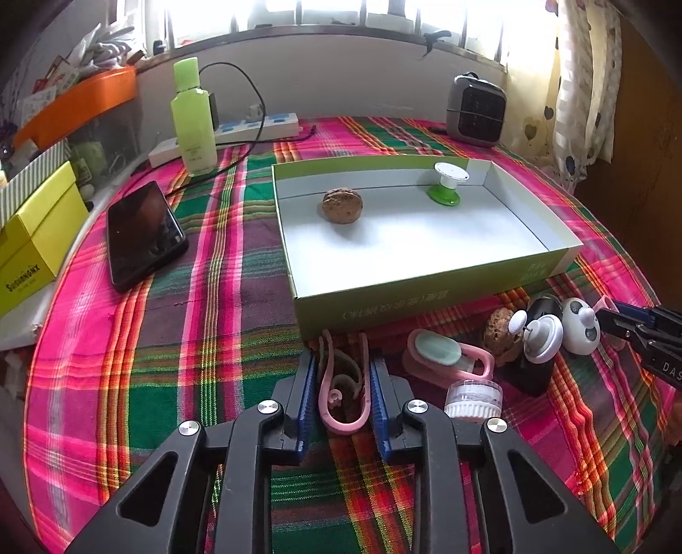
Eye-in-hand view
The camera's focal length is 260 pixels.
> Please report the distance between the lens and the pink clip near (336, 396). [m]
I'd estimate 0.106 m.
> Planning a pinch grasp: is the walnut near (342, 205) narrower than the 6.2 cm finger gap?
Yes.
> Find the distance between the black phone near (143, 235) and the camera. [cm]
Somewhere near 18.0 cm.
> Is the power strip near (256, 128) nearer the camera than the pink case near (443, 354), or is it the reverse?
Closer: the pink case
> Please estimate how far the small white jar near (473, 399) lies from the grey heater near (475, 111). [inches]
roughly 18.5 in
